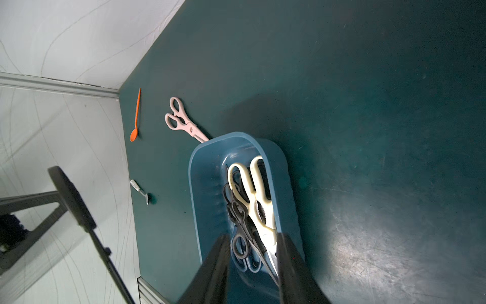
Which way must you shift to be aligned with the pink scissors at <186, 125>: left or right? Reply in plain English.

Aligning the TCP with the pink scissors at <186, 125> requires a shift to the left.

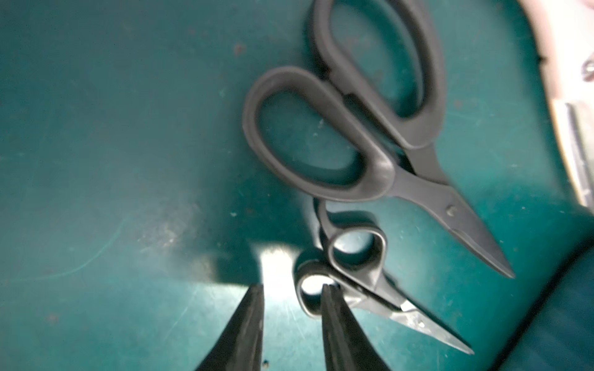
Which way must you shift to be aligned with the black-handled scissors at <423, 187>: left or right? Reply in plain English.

Aligning the TCP with the black-handled scissors at <423, 187> requires a shift to the right.

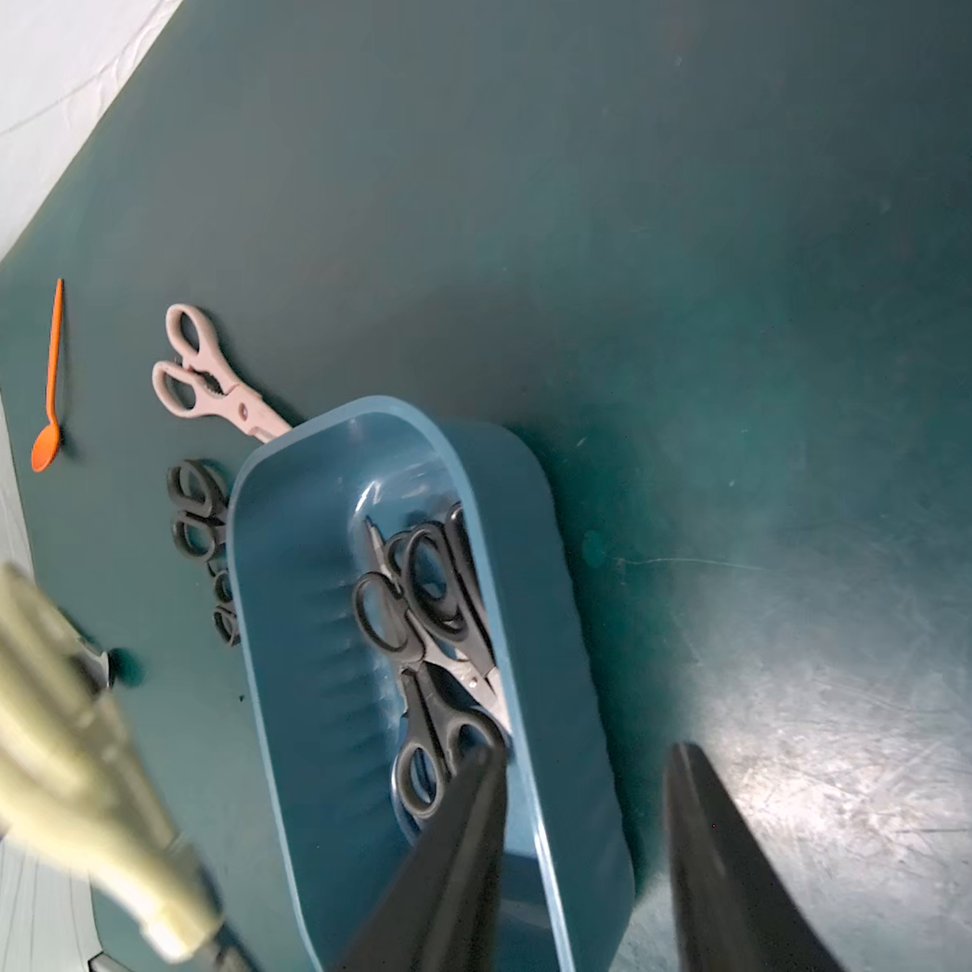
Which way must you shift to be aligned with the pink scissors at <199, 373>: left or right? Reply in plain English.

Aligning the TCP with the pink scissors at <199, 373> requires a shift to the left.

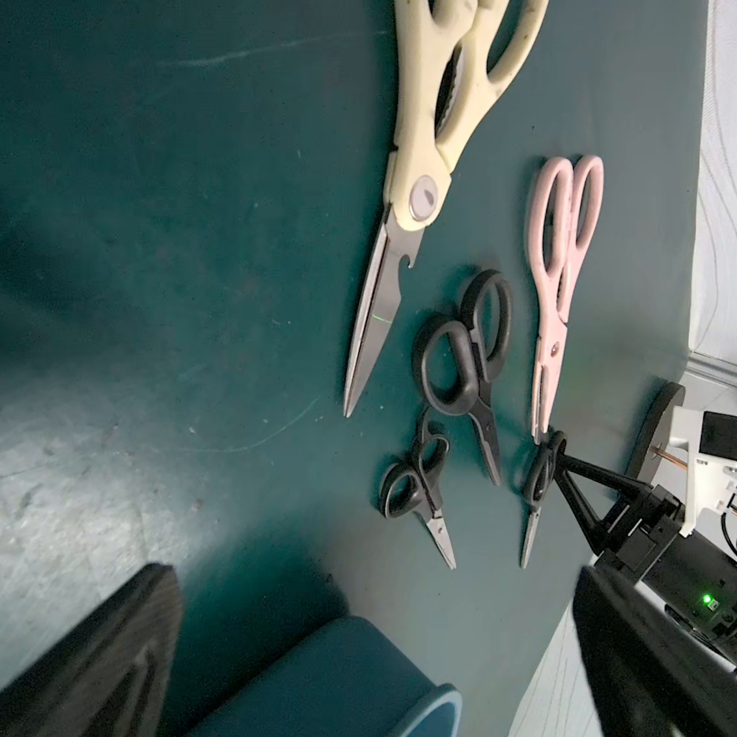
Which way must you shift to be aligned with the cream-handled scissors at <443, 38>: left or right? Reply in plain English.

Aligning the TCP with the cream-handled scissors at <443, 38> requires a shift to the right.

